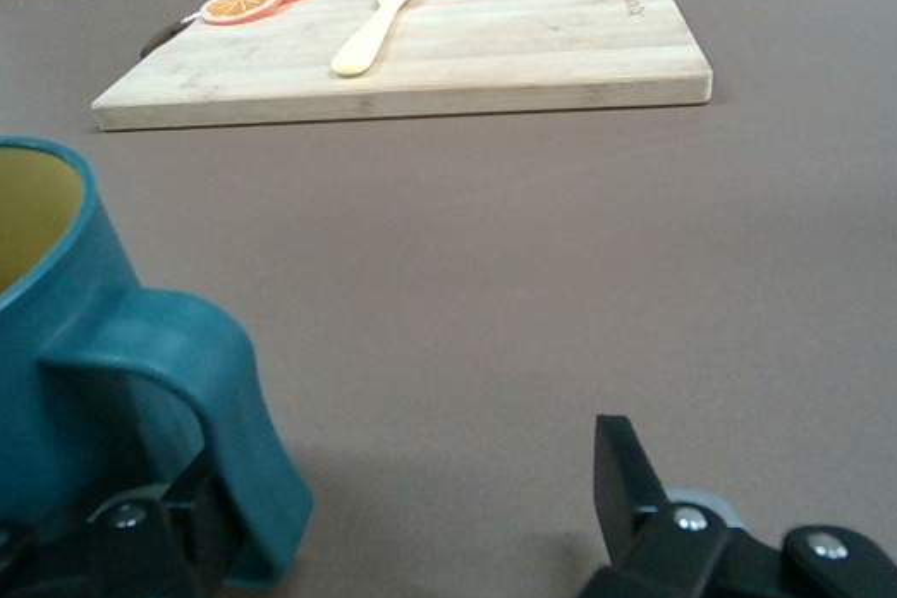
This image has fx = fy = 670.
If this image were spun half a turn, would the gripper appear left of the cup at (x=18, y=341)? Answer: yes
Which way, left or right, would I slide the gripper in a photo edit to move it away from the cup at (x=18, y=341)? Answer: right
